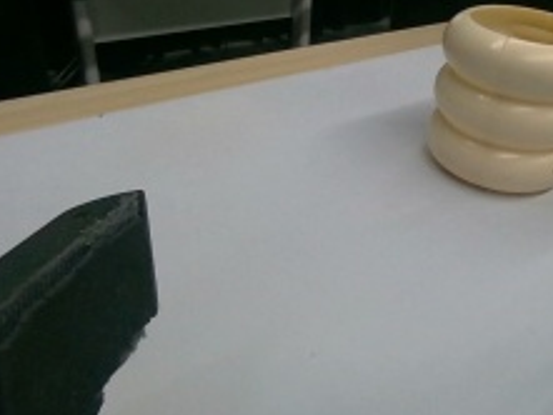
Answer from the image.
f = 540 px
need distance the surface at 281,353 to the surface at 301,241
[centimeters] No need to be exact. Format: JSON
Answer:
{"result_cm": 7}
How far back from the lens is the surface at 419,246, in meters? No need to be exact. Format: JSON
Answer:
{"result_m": 0.29}
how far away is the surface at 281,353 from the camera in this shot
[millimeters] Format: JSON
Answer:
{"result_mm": 231}
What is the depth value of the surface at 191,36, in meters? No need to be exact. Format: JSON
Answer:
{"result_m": 2.11}
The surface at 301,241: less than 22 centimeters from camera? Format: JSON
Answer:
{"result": false}
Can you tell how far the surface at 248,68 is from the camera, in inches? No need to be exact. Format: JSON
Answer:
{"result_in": 21}
